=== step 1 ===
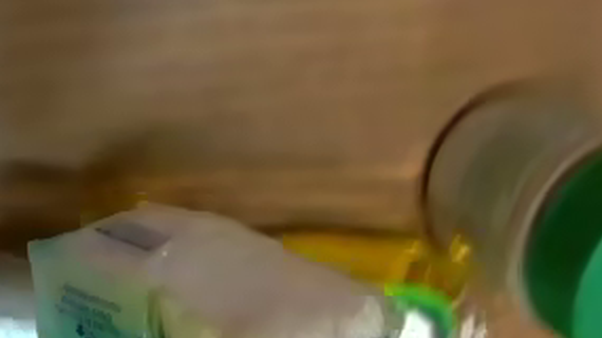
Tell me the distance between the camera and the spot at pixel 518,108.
236 mm
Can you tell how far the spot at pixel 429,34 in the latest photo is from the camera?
234 mm
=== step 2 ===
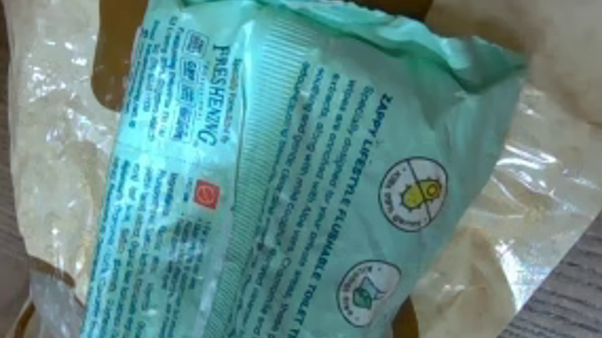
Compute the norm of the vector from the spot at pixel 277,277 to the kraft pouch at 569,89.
63 mm
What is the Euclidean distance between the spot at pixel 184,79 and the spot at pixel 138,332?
55 mm
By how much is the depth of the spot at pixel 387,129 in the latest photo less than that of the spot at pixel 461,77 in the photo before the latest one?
126 mm
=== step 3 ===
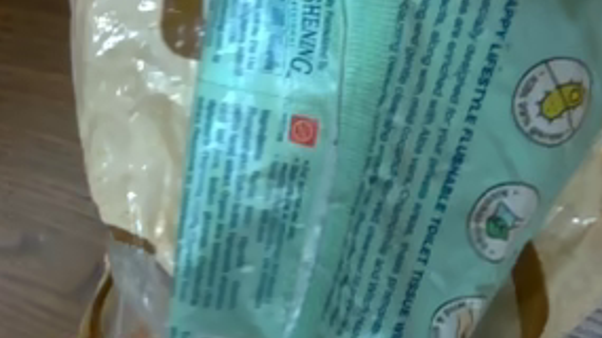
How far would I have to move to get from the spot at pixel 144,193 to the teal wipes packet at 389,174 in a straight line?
68 mm
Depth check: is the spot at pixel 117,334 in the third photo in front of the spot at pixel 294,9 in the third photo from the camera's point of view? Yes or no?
no
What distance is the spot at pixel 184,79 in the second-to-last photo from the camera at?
131 mm
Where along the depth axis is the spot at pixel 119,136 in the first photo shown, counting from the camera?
208 mm
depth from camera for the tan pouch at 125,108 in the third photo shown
156 mm
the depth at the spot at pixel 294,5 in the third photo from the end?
215 mm
